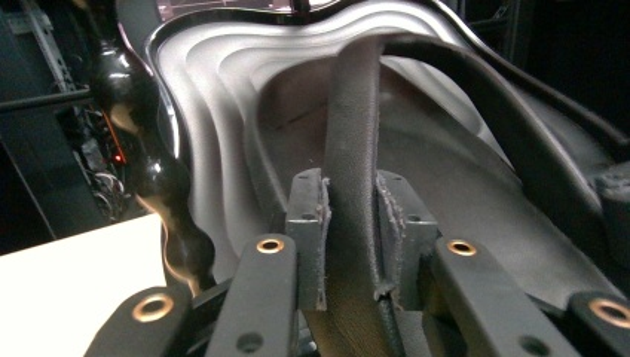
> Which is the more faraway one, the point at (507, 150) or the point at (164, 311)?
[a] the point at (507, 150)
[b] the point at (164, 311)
a
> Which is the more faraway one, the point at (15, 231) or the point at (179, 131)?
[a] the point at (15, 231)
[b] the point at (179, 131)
a
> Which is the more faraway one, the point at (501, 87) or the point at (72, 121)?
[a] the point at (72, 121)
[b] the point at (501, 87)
a
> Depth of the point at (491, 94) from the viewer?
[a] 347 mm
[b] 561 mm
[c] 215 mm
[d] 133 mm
c
